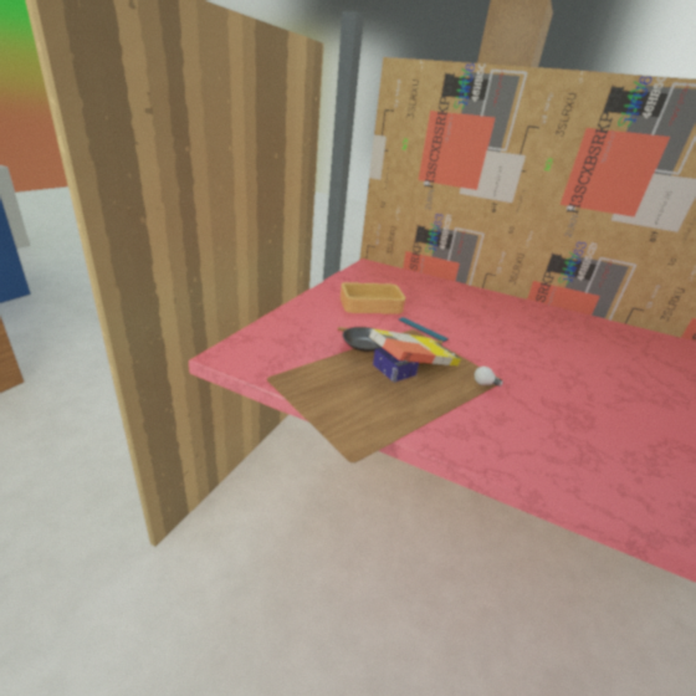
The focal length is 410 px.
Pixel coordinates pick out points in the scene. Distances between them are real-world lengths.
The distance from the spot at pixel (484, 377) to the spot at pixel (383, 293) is 0.38m.
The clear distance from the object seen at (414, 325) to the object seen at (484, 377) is 0.13m.
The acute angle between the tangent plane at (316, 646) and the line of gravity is 90°.
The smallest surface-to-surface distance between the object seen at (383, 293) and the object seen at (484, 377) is 0.27m.
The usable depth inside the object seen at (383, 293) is 0.03m.
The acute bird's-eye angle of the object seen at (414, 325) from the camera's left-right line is 45°.
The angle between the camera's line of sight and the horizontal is 30°.
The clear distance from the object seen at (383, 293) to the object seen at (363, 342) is 0.11m.
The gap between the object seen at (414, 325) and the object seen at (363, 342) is 0.11m.
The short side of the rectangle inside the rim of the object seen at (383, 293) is 0.08m.
